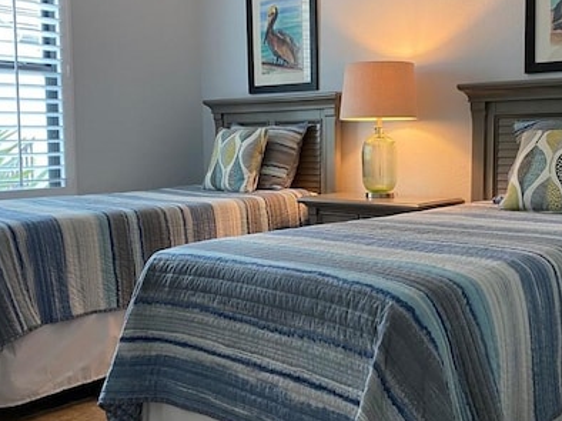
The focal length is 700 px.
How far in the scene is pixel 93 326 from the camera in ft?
10.0

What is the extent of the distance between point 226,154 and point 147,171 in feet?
3.11

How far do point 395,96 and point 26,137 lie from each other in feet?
7.10

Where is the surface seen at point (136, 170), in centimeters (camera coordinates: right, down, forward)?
(-97, -27, 472)

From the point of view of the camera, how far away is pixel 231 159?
400cm

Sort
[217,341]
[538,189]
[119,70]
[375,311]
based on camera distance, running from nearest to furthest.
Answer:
1. [375,311]
2. [217,341]
3. [538,189]
4. [119,70]

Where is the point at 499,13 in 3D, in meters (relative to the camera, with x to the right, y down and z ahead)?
(1.09, -0.98, 3.42)

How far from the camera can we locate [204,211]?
11.3ft

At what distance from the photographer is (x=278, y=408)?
5.50ft

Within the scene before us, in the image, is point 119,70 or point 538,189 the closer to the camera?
point 538,189

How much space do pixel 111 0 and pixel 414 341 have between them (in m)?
3.70

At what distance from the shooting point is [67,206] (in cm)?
327

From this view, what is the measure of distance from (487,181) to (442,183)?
351mm

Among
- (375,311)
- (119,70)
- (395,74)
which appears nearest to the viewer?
(375,311)

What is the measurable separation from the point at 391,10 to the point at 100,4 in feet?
6.10

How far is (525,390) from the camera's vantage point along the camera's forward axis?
5.59 ft

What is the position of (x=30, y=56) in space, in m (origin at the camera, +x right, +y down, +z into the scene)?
(-1.46, -0.90, 4.11)

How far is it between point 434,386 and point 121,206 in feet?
7.12

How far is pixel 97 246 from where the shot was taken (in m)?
3.03

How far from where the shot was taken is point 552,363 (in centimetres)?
180

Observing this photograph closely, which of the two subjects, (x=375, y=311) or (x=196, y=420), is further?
(x=196, y=420)

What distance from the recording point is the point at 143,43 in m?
4.70

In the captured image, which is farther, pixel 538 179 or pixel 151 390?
pixel 538 179
